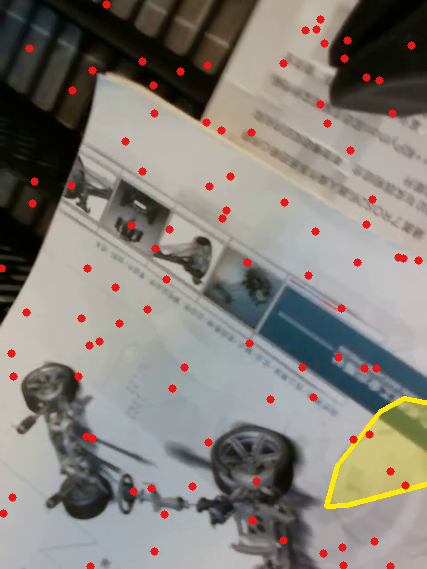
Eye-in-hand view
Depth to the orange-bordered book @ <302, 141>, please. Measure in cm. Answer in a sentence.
The orange-bordered book @ <302, 141> lies at roughly 19.4 cm from the camera.
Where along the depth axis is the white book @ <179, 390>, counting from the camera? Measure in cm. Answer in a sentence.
The white book @ <179, 390> has a depth from the camera of 21.8 cm.
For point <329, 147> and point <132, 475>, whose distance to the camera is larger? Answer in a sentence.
Looking at point <329, 147> and point <132, 475>, the one further back is point <132, 475>.
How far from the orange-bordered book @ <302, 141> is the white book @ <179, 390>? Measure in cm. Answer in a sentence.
The direct distance between the white book @ <179, 390> and the orange-bordered book @ <302, 141> works out to 10.7 cm.
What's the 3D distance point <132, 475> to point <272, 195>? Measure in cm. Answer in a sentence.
Taking depth into account, point <132, 475> and point <272, 195> are 13.0 cm apart.
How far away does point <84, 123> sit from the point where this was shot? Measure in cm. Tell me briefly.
The distance from the camera to point <84, 123> is 38.0 cm.
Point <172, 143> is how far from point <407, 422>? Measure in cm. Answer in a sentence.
A straight line from point <407, 422> to point <172, 143> would be 13.3 cm long.
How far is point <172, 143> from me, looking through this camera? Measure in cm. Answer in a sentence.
From the viewpoint of this photo, point <172, 143> is 20.3 cm away.
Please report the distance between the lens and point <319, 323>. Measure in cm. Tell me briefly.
The camera sees point <319, 323> at a depth of 19.8 cm.
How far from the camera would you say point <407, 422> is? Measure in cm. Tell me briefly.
Point <407, 422> has a depth from the camera of 19.3 cm.
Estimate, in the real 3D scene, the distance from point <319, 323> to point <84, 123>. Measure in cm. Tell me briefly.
Point <319, 323> and point <84, 123> sit about 26.0 cm from each other.
